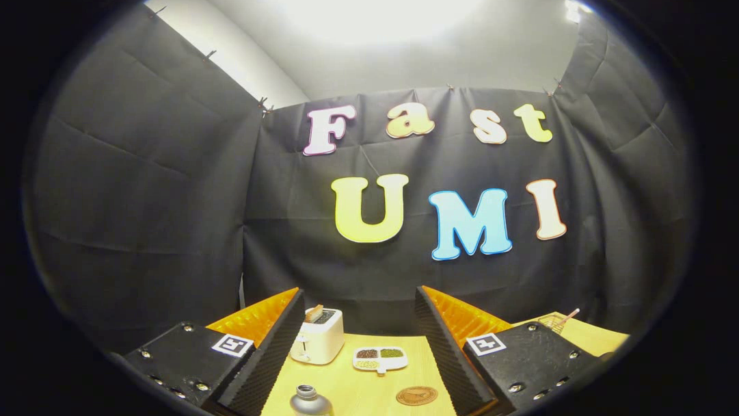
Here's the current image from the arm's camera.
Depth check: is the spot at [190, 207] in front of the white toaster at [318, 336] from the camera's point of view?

No.

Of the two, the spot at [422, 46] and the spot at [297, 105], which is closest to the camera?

The spot at [297, 105].

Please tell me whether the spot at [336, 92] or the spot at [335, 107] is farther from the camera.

The spot at [336, 92].

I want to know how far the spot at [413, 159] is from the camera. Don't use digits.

Thirty-six inches.

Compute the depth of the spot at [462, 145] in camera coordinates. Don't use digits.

Thirty-six inches.

